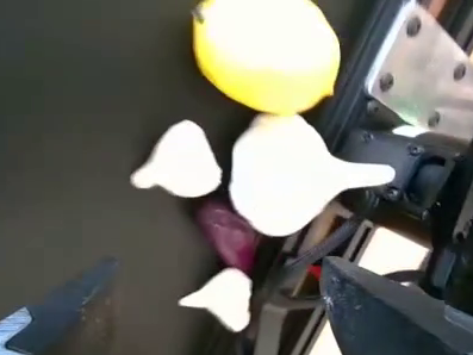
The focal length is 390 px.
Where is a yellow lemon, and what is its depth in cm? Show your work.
Pixel: (266, 45)
Edge pixels: (197, 57), (338, 57)
Size in the image = 338 - 197 = 141 px
Real size ≈ 5.9 cm
Distance from the camera = focal length * real size / size in the image = 390 * 5.9 / 141 = 16.3 cm
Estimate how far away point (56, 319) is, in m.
0.069
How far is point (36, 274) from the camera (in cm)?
18.8
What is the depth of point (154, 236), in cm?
20.9
